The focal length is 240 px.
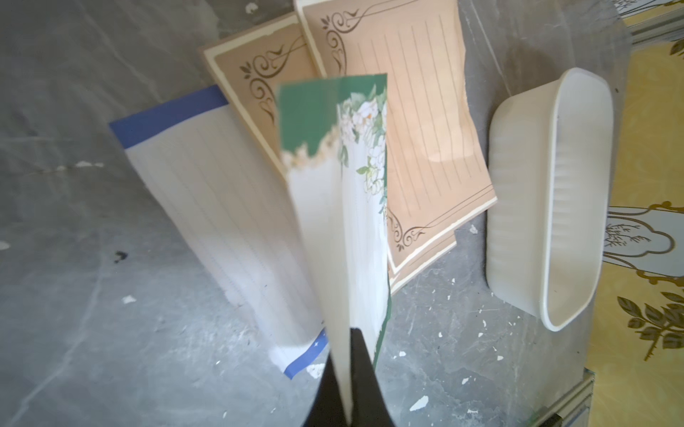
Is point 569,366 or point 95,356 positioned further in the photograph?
point 569,366

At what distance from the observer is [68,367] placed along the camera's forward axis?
0.111 metres

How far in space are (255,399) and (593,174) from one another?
42.3 centimetres

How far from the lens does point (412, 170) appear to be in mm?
199

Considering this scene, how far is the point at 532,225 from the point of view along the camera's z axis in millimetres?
227

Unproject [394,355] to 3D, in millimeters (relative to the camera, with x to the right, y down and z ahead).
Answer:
(47, 128, 219)

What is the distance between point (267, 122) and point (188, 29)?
0.058 metres

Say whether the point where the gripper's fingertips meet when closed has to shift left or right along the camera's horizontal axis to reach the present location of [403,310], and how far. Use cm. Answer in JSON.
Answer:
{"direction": "right", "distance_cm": 5.5}

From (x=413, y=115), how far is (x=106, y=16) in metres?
0.186

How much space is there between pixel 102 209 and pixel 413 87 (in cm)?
20.6

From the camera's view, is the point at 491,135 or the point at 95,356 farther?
the point at 491,135

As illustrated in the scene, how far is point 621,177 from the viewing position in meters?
0.547

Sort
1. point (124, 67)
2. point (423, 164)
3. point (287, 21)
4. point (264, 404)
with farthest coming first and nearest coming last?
point (423, 164) > point (264, 404) > point (287, 21) > point (124, 67)

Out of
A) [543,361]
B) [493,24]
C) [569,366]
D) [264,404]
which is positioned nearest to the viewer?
[264,404]

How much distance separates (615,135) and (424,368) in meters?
0.624

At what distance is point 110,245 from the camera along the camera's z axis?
0.115 m

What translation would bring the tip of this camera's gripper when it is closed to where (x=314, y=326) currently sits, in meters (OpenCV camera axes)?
(-0.021, 0.029, 0.073)

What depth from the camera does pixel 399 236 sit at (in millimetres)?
198

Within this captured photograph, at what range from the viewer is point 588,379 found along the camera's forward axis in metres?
0.543

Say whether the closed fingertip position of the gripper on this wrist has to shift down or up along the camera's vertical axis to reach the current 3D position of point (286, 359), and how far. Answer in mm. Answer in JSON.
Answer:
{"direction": "down", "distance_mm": 46}

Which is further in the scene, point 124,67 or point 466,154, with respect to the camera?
point 466,154

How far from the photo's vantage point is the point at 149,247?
0.123 meters

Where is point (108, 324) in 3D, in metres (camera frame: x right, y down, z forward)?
(-0.115, 0.054, 0.117)

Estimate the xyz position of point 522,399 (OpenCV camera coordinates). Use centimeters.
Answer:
(28.0, 28.4, 37.4)

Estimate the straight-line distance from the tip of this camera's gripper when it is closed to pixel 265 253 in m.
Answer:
0.076

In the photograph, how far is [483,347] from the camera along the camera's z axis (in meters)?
0.300

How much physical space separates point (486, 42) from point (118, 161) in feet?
1.068
